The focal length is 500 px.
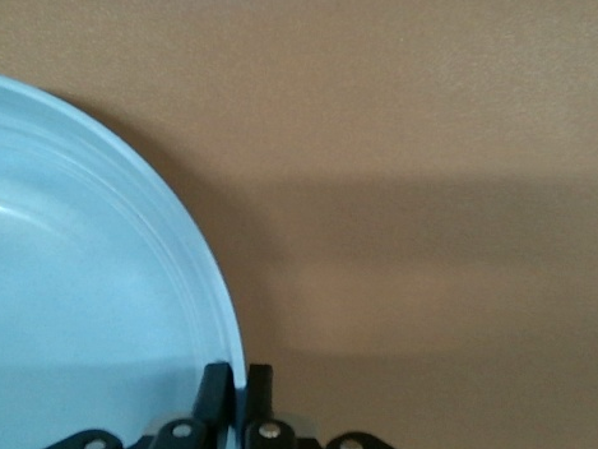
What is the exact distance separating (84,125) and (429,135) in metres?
0.11

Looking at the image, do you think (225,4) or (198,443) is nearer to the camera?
(198,443)

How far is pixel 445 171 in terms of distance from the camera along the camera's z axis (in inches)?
6.60

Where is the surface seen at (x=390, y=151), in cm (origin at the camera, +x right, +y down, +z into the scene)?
(3.0, -2.4, 16.5)

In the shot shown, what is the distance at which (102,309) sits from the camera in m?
0.16

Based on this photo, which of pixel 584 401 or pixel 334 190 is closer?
pixel 334 190

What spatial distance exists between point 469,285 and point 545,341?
0.118 ft

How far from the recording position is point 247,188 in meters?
0.16

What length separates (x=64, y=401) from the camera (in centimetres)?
16.5

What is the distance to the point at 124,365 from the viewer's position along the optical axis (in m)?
0.16

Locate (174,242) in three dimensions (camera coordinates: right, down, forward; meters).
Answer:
(-0.039, 0.006, 0.153)

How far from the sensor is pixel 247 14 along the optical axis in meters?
0.15

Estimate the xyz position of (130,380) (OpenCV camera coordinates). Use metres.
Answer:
(-0.057, 0.053, 0.165)

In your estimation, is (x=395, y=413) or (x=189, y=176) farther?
(x=395, y=413)

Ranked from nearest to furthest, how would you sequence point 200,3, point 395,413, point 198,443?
point 198,443 → point 200,3 → point 395,413

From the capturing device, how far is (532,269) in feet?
0.58

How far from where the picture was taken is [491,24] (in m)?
0.16

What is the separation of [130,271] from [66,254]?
0.85 inches

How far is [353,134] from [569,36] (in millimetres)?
77

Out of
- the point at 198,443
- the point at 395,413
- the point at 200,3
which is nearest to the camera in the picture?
the point at 198,443

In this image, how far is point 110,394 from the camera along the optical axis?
0.542 ft

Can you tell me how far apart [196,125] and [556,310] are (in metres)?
0.14

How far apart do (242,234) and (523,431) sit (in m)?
0.13
